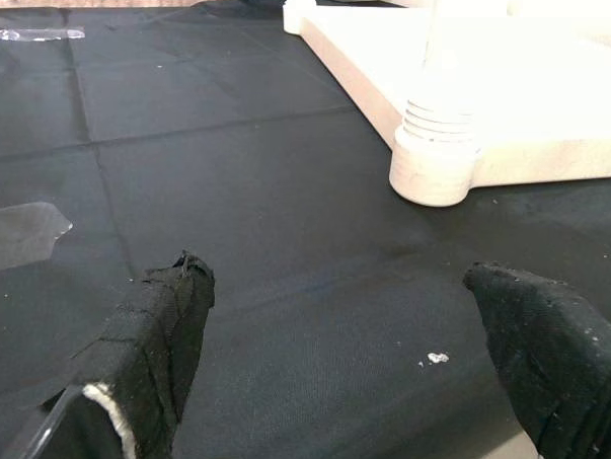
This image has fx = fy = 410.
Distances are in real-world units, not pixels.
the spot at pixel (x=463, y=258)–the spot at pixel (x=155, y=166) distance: 22.0 centimeters.
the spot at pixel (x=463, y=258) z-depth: 22.8 centimeters.
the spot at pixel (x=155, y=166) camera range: 29.8 centimeters.
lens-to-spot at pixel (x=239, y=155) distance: 31.6 centimeters.
